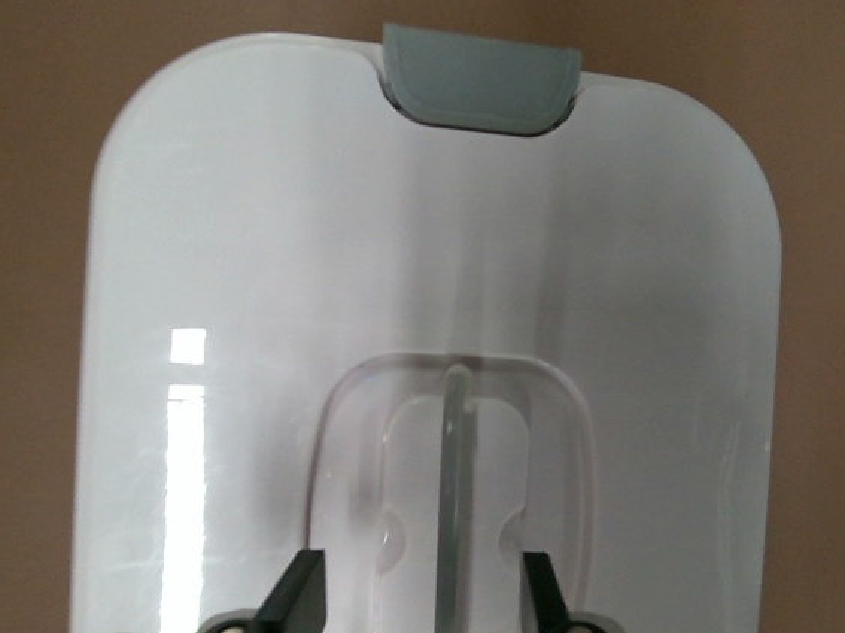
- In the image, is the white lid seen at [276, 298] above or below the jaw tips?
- The white lid seen at [276, 298] appears above the jaw tips in the image.
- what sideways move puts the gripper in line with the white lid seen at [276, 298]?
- About 5.1 cm left, I think.
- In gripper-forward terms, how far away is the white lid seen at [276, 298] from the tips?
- Estimated 3.6 cm.
